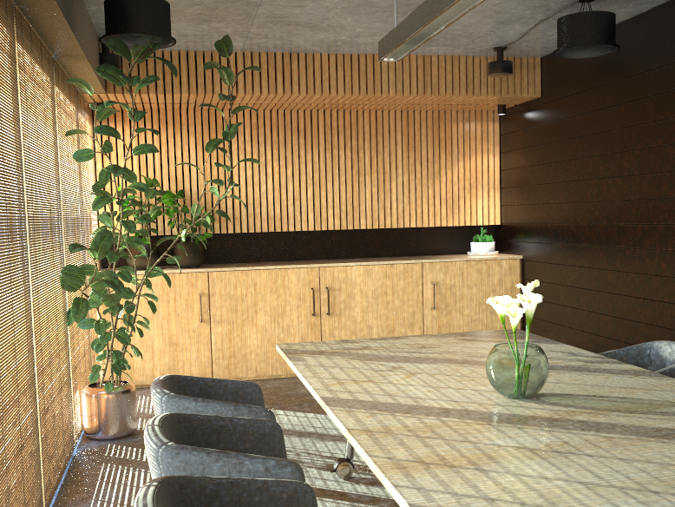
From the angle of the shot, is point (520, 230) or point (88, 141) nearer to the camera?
point (88, 141)

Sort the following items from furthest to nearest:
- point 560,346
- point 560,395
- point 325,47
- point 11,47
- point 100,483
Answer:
point 325,47, point 100,483, point 560,346, point 11,47, point 560,395

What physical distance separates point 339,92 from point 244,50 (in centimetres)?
106

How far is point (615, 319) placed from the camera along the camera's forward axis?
7248 mm

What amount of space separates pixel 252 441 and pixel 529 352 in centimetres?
137

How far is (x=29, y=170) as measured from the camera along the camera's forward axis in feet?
15.4

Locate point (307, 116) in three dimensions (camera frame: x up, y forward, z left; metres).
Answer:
(1.62, 9.20, 0.35)

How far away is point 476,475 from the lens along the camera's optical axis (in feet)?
8.35

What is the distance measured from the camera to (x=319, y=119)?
30.3ft

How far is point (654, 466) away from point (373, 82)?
6261mm

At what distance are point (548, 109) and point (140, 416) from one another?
5.32 meters

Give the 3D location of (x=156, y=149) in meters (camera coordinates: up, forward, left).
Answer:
(0.78, 5.88, 1.37)

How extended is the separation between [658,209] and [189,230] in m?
4.87

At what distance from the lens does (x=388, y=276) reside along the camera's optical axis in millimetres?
8860

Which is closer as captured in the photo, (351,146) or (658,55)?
(658,55)

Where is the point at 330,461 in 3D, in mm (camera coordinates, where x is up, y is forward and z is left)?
(-1536, 5642, 54)

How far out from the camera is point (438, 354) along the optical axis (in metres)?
4.76

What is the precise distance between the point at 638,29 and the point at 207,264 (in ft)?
17.3

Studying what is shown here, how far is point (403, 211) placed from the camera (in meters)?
9.70

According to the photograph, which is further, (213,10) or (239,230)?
(239,230)

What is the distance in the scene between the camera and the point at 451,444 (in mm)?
2901

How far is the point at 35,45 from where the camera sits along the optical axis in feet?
16.9

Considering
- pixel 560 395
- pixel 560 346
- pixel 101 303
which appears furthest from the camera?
pixel 101 303
